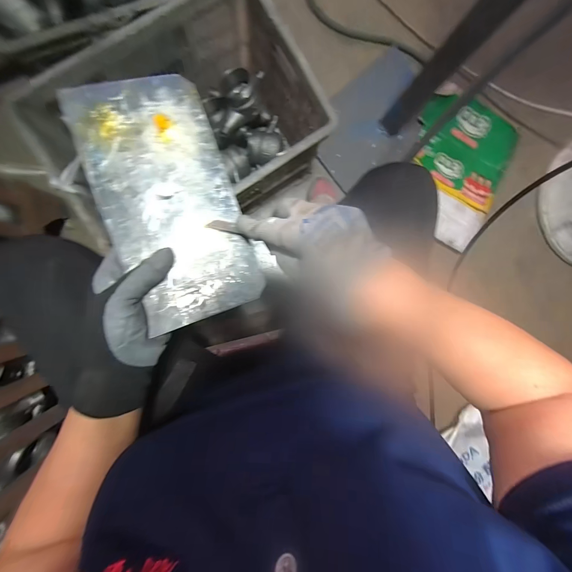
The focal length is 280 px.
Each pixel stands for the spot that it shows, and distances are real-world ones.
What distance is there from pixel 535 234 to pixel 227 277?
2.982ft

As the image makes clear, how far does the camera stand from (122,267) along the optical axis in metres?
0.255

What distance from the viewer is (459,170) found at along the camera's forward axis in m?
0.748

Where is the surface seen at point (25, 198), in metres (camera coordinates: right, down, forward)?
(-0.547, -0.183, 0.598)

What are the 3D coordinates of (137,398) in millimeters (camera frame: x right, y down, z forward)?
(-138, 104, 264)

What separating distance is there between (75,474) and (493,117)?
1079 mm

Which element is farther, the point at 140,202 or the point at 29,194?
the point at 29,194

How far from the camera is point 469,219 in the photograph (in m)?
0.738

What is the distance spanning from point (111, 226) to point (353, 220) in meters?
0.213

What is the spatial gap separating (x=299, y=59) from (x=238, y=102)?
169 mm

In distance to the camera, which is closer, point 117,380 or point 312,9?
point 117,380

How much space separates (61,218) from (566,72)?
1.438 meters

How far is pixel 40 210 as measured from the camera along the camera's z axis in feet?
2.066

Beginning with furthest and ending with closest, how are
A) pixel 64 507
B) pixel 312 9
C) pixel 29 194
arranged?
pixel 312 9 → pixel 29 194 → pixel 64 507

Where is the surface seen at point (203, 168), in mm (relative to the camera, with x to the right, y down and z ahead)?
(-80, -114, 277)

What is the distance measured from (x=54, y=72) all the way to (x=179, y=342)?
473 mm

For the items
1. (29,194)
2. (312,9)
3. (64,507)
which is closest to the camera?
(64,507)

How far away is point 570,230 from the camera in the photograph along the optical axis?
760 mm

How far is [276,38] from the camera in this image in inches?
19.26

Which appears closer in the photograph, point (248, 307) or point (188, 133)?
point (188, 133)

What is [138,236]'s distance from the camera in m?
0.261

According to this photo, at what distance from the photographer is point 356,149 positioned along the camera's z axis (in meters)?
0.736

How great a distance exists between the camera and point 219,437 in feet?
0.684
